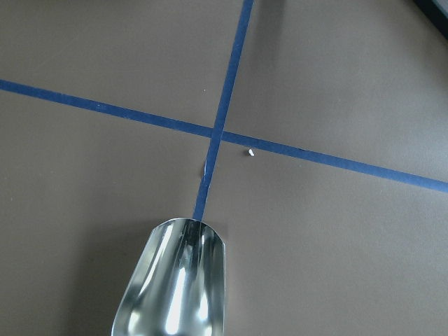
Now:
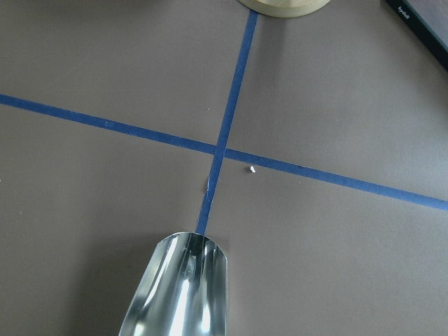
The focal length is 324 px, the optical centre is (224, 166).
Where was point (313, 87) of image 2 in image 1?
[314, 66]
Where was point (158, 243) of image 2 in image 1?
[153, 230]
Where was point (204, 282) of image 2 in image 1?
[202, 270]
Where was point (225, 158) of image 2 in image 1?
[222, 141]
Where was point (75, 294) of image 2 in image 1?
[69, 283]
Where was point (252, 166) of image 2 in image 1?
[250, 149]
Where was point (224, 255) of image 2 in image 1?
[222, 241]
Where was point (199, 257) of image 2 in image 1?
[196, 244]
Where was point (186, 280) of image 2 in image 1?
[182, 268]
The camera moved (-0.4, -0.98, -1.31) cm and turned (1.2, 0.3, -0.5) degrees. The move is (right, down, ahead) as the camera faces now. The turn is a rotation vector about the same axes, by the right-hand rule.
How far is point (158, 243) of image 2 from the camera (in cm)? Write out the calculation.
In image 1: (153, 230)
Lens distortion: small
Without the rotation = (153, 230) rotated by (-1.2, -0.3, 0.5) degrees = (150, 237)
Shift in x = 150 - 158 = -8 px, too small to triangulate
Depth by eye ≈ 32.0 cm
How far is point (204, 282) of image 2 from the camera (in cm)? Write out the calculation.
In image 1: (202, 270)
Lens distortion: small
Without the rotation = (202, 270) rotated by (-1.2, -0.3, 0.5) degrees = (199, 277)
Shift in x = 199 - 204 = -5 px, too small to triangulate
Depth by eye ≈ 32.2 cm
